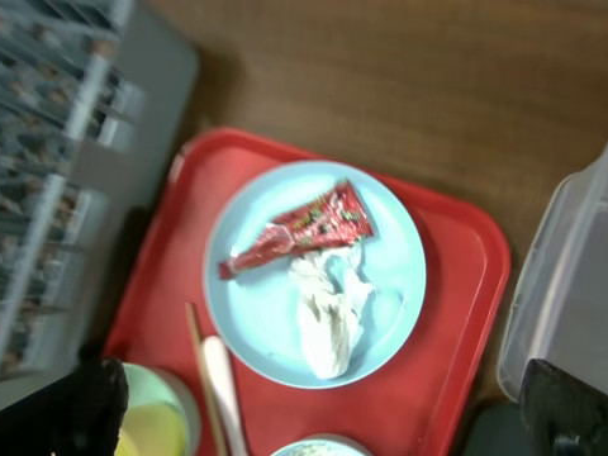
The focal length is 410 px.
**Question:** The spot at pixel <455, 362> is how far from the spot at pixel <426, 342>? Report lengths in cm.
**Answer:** 2.7 cm

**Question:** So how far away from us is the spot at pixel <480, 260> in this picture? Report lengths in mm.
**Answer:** 331 mm

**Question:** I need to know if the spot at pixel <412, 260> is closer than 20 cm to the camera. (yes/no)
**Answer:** No

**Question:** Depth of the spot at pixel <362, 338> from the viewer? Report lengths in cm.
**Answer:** 33.8 cm

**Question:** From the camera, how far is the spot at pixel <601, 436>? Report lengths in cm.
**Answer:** 6.6 cm

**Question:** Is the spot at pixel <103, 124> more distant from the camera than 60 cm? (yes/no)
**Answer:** No

